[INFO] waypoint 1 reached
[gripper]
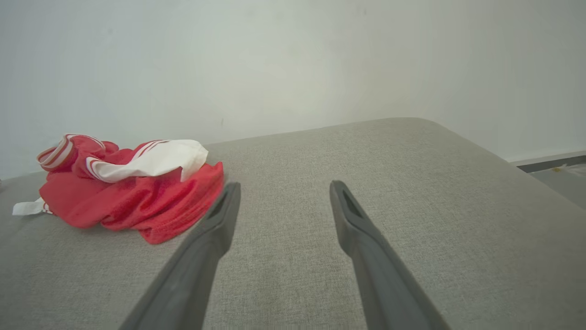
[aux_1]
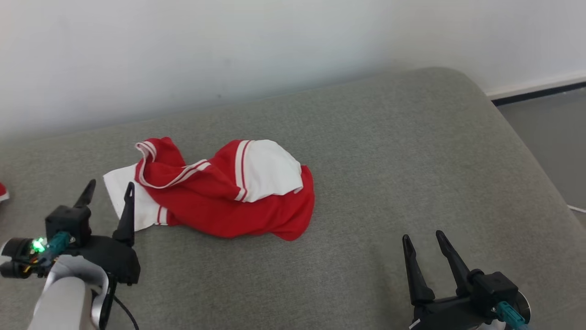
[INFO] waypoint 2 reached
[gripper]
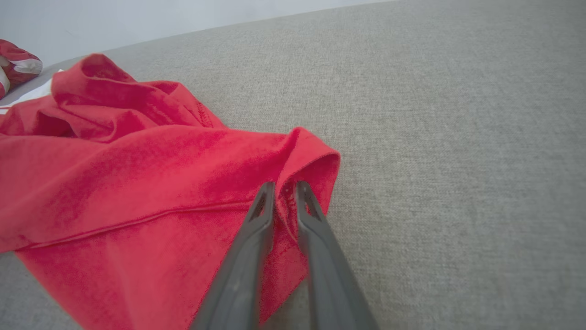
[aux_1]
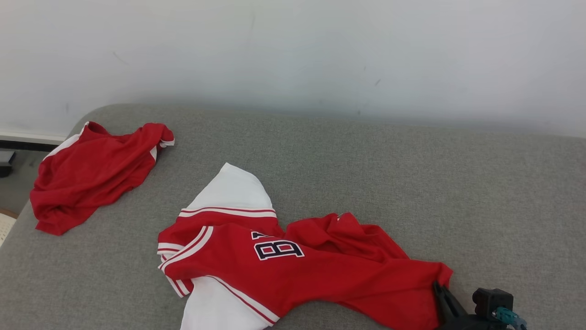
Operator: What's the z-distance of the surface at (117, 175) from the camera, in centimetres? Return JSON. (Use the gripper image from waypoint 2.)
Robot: {"estimate_cm": 11.5}
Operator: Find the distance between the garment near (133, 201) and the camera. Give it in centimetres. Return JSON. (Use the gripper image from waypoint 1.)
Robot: {"estimate_cm": 23.3}
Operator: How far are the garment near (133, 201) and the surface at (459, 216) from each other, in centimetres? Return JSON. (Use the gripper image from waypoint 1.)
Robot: {"estimate_cm": 33.0}
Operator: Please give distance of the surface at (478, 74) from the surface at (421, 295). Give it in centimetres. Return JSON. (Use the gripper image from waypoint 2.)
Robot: {"estimate_cm": 14.3}
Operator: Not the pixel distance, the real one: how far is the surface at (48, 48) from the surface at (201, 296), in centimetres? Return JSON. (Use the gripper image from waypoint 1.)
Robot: {"estimate_cm": 76.1}
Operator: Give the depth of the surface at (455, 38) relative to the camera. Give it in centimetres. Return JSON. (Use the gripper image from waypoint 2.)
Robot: {"estimate_cm": 17.0}
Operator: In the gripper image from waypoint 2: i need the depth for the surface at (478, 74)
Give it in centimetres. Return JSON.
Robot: {"estimate_cm": 14.0}
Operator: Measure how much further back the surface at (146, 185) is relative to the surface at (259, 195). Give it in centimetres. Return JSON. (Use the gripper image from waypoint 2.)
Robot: {"estimate_cm": 2.2}
